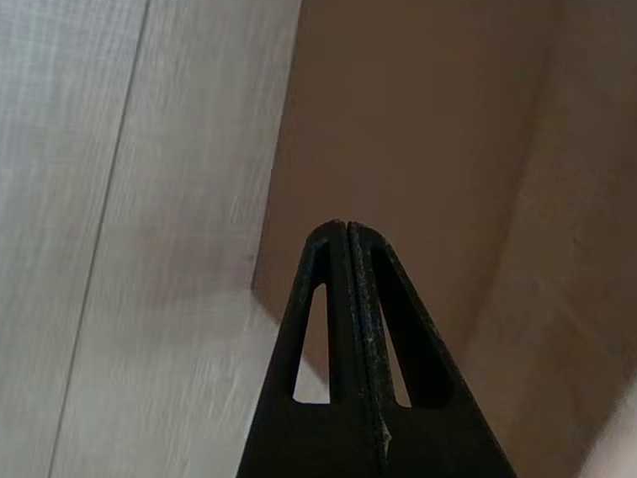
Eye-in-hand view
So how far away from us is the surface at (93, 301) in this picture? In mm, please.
Approximately 183 mm
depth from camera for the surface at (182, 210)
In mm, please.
Approximately 188 mm
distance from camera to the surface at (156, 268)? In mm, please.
Approximately 194 mm
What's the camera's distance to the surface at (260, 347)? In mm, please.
Approximately 257 mm
